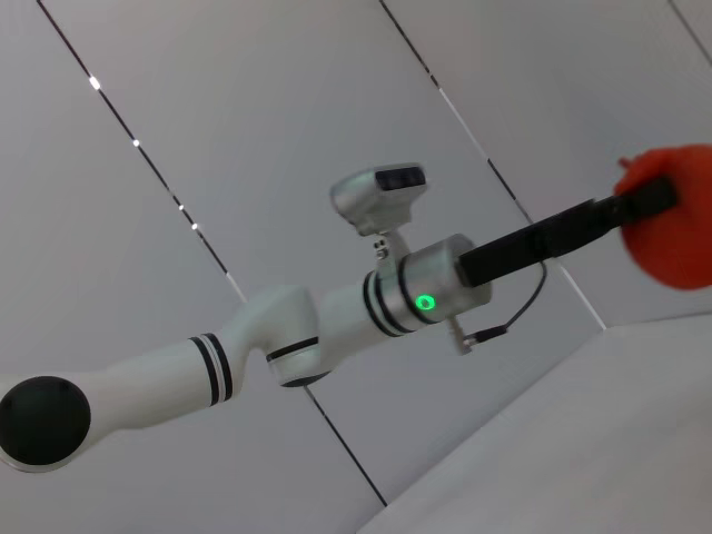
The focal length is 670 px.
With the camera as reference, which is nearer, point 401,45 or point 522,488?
point 522,488

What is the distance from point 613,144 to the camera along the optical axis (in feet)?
2.526

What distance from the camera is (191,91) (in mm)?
922

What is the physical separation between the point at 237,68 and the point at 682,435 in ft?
2.325

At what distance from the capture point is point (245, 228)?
919 millimetres

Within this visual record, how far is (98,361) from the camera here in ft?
2.813

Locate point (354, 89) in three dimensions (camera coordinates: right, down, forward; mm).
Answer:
(-13, -257, 968)

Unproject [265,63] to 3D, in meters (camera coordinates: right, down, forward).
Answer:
(-0.137, -0.286, 0.944)

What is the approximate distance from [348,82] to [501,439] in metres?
0.531

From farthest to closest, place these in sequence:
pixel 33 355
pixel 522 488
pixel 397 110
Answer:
1. pixel 397 110
2. pixel 33 355
3. pixel 522 488

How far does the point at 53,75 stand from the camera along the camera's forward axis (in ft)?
2.906

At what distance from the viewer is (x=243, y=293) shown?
90.6 cm

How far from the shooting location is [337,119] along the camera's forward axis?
0.959 metres

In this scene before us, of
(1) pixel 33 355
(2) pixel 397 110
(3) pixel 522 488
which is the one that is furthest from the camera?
(2) pixel 397 110

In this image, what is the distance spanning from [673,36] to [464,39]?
1.044 ft

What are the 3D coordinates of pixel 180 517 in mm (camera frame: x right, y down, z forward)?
(-230, 314, 857)

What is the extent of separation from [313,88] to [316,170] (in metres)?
0.118

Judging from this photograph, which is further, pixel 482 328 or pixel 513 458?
pixel 482 328

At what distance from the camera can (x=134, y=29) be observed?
2.991 ft

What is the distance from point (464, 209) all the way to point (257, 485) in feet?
1.565

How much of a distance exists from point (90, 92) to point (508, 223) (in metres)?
0.603

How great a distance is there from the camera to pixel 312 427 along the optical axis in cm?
90.8

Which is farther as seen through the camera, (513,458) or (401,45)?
(401,45)
